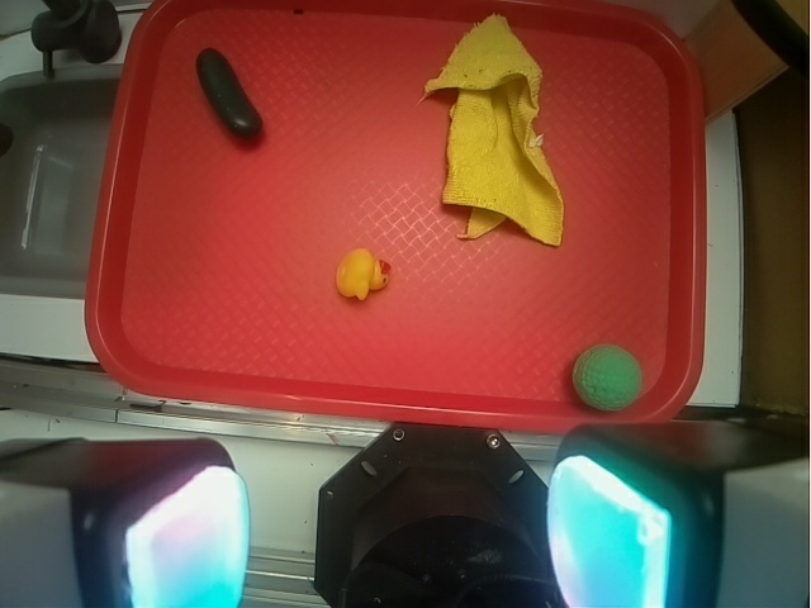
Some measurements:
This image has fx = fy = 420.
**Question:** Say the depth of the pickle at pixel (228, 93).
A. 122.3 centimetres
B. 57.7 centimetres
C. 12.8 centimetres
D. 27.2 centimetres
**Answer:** D.

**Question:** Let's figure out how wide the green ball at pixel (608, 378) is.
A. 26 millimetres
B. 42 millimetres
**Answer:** B.

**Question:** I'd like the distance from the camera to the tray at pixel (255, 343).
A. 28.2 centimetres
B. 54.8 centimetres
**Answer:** A.

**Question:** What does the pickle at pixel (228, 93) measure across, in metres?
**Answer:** 0.024 metres.

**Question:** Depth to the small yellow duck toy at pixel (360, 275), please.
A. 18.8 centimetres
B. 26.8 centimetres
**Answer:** B.

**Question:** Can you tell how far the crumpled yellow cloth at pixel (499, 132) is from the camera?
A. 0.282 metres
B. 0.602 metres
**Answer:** A.

